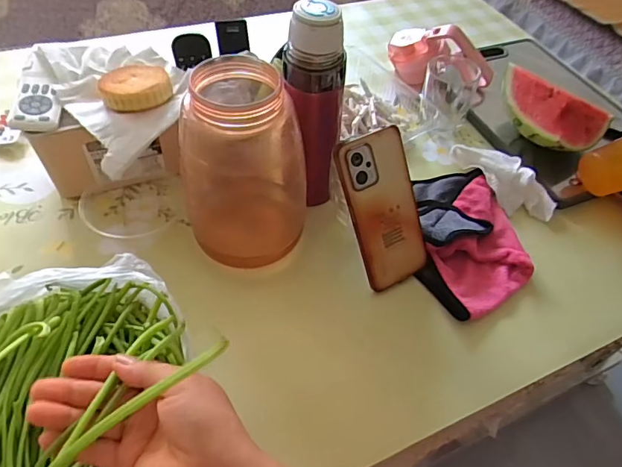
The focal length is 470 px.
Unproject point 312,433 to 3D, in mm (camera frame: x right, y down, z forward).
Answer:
(2, 196, 458)

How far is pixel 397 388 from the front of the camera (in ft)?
1.522

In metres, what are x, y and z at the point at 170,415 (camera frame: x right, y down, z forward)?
(-0.089, 0.116, 0.303)

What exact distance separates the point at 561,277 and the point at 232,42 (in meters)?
0.490

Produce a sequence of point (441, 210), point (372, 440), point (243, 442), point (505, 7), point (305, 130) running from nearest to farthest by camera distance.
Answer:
1. point (243, 442)
2. point (372, 440)
3. point (305, 130)
4. point (441, 210)
5. point (505, 7)

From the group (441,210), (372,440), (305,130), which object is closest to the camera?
(372,440)

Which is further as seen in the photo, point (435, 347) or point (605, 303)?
point (605, 303)

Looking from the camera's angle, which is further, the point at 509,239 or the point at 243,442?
the point at 509,239

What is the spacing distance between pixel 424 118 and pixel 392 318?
328 mm

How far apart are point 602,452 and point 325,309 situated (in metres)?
0.922

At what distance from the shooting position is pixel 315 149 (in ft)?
1.713

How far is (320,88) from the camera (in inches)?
18.71

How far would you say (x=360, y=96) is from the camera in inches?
28.28

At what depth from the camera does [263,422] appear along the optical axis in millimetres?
466

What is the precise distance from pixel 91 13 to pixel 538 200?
3.585 feet

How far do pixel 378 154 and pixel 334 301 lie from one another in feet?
0.546

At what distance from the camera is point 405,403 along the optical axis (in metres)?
0.455

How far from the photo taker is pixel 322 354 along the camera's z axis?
49.2 centimetres

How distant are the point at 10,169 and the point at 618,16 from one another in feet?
4.048

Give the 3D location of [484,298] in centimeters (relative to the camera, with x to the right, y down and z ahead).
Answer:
(18.7, 7.0, 49.1)

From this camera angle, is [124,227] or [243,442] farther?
[124,227]

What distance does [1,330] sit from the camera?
41.6cm

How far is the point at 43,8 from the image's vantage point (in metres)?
1.098
